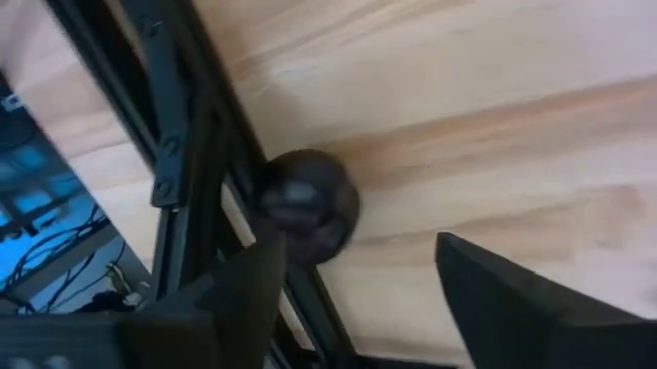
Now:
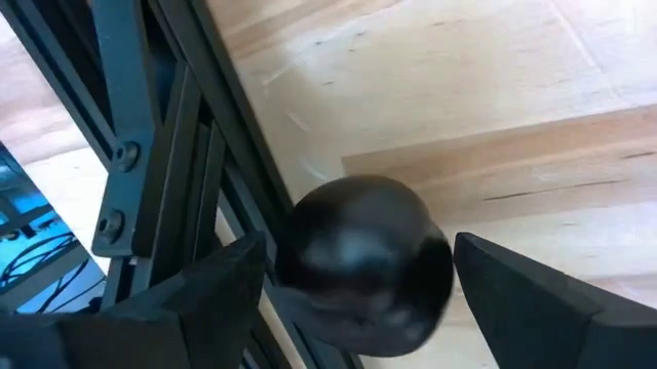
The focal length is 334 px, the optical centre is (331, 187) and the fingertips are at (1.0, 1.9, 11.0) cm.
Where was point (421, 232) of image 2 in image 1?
[341, 184]
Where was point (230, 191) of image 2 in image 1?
[231, 168]
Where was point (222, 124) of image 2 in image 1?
[225, 124]
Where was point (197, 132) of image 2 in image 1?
[212, 130]
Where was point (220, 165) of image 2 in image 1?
[225, 152]
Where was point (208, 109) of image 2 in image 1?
[218, 114]
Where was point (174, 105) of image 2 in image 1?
[197, 113]
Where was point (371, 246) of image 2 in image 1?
[307, 190]
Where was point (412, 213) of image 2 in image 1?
[336, 174]
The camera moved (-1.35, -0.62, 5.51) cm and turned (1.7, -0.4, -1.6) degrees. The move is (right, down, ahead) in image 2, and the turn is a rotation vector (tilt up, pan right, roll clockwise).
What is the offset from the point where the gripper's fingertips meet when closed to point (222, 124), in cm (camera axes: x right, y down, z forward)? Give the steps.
Same point in image 1: (225, 124)
Lens distortion: small
Corrected for the turn = (225, 124) rotated by (-1.7, 0.4, 1.6) degrees = (230, 131)
Disparity in x = 230 − 222 = 8 px, too small to triangulate
Estimated depth ≈ 11.3 cm
Right of the camera = (x − centre x) × depth ÷ focal length = (222 − 331) × 11.3 ÷ 334 = -3.7 cm
Down from the camera = (y − centre y) × depth ÷ focal length = (124 − 187) × 11.3 ÷ 334 = -2.1 cm
From the fingertips = (right, down, depth) − fingertips = (-3.7, -2.1, 11.3) − (1.0, 1.9, 11.0) = (-4.7, -4.0, 0.3) cm
Between the fingers? no
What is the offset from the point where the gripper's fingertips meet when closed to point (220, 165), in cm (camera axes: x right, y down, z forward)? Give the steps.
Same point in image 1: (225, 152)
Lens distortion: small
Corrected for the turn = (225, 152) rotated by (-1.7, 0.4, 1.6) degrees = (229, 159)
Disparity in x = 229 − 220 = 9 px, too small to triangulate
Estimated depth ≈ 11.1 cm
Right of the camera = (x − centre x) × depth ÷ focal length = (220 − 331) × 11.1 ÷ 334 = -3.7 cm
Down from the camera = (y − centre y) × depth ÷ focal length = (165 − 187) × 11.1 ÷ 334 = -0.7 cm
From the fingertips = (right, down, depth) − fingertips = (-3.7, -0.7, 11.1) − (1.0, 1.9, 11.0) = (-4.7, -2.6, 0.1) cm
Between the fingers? no
